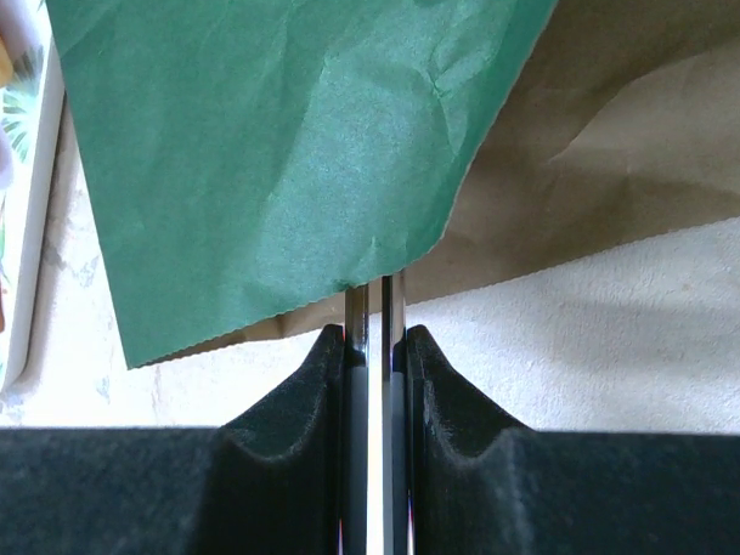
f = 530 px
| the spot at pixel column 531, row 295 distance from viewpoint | 19 centimeters |
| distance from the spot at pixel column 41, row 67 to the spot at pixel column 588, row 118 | 31 centimeters |
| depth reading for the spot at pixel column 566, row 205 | 18 centimeters |
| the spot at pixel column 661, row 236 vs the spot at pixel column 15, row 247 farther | the spot at pixel column 15, row 247 |
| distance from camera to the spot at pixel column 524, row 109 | 18 centimeters |
